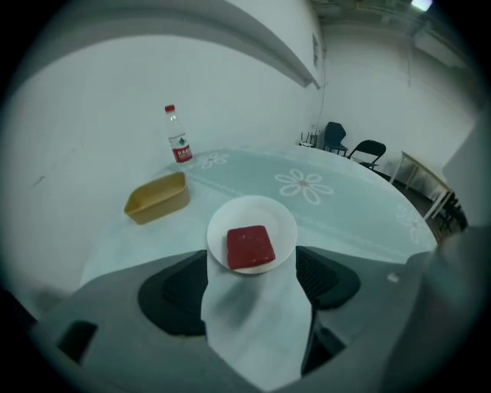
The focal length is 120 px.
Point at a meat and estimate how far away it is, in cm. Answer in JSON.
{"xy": [250, 248], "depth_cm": 15.0}
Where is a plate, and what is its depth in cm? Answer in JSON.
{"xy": [255, 206], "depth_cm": 23.6}
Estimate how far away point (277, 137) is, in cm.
110.4
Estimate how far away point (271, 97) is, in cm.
79.2
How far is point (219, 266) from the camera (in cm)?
15.3
